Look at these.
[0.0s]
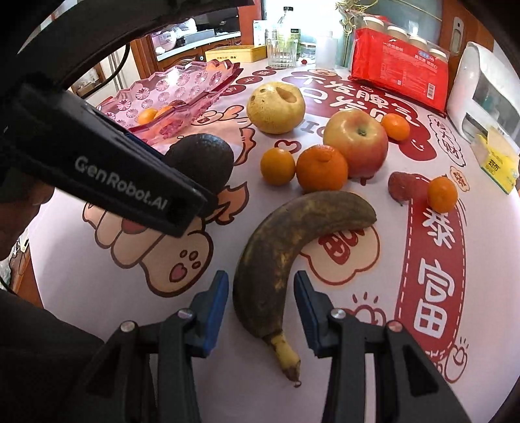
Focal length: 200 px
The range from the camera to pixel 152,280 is 0.14 m.
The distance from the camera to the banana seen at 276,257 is 0.12 m.
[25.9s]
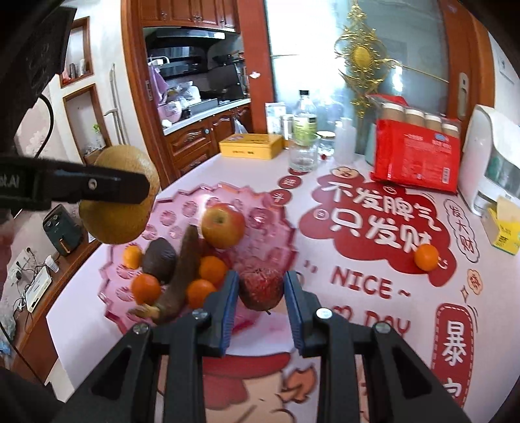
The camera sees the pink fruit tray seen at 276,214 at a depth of 0.27 m.
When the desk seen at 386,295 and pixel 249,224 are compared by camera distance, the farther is pixel 249,224.
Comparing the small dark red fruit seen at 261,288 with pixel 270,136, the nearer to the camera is the small dark red fruit seen at 261,288.
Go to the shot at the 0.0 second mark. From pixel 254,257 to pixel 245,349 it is 0.06 m.
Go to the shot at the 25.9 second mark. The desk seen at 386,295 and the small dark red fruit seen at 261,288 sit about 0.21 m from each other.
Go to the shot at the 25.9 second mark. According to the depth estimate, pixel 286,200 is 0.40 m from the camera.
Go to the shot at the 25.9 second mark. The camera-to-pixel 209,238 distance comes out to 0.26 m.
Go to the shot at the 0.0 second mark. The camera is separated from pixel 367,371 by 0.10 m.
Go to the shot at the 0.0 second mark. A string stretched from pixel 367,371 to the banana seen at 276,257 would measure 0.11 m.
